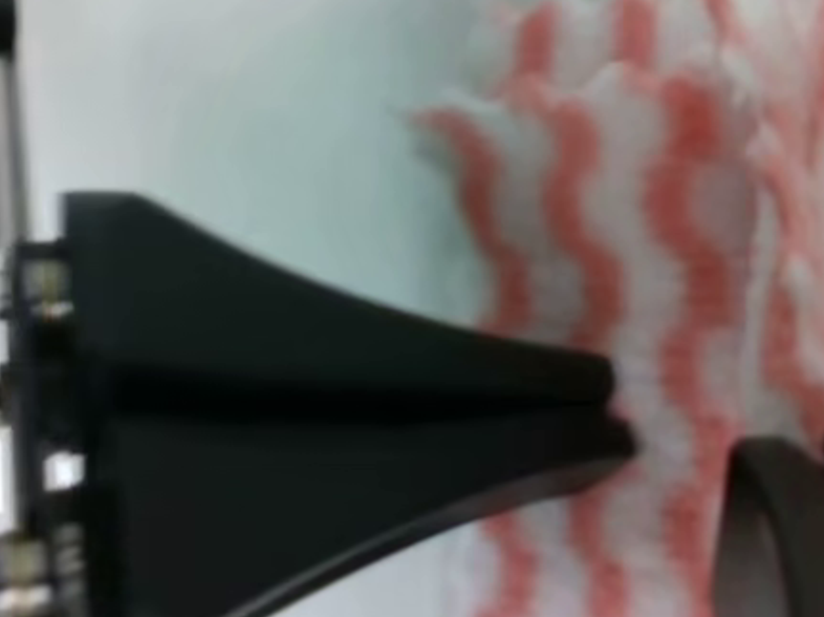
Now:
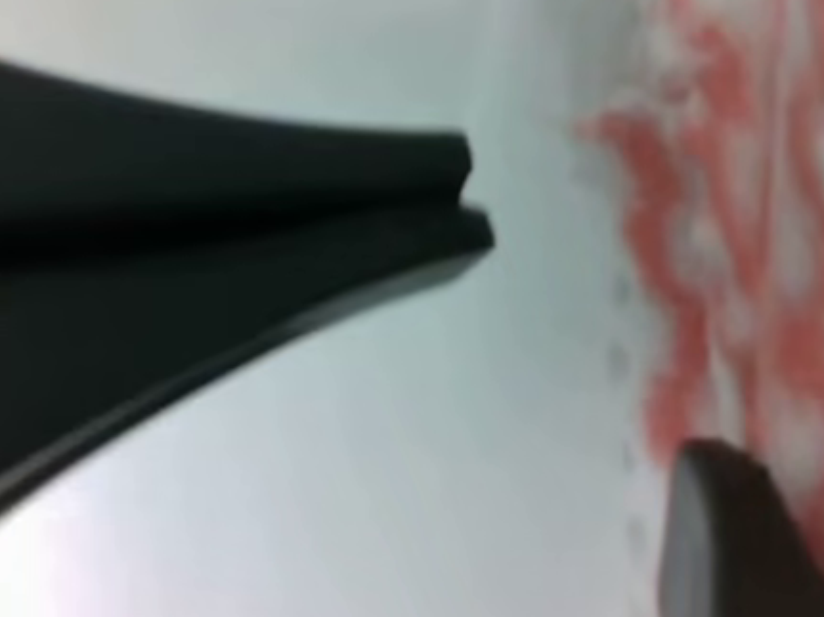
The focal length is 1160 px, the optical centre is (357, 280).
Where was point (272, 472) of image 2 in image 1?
hidden
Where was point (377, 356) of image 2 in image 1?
hidden
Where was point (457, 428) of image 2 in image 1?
hidden
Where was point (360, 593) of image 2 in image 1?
hidden
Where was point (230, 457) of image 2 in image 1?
hidden
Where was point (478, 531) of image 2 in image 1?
hidden
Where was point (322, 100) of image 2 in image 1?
[183, 145]
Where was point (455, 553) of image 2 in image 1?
hidden
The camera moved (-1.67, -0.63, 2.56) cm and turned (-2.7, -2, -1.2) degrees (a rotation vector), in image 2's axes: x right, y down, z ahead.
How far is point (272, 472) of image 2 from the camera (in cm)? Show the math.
In image 1: hidden, so can't triangulate
Depth ~ 18.6 cm
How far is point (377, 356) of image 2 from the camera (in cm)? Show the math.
In image 1: hidden, so can't triangulate
Depth ~ 17.4 cm
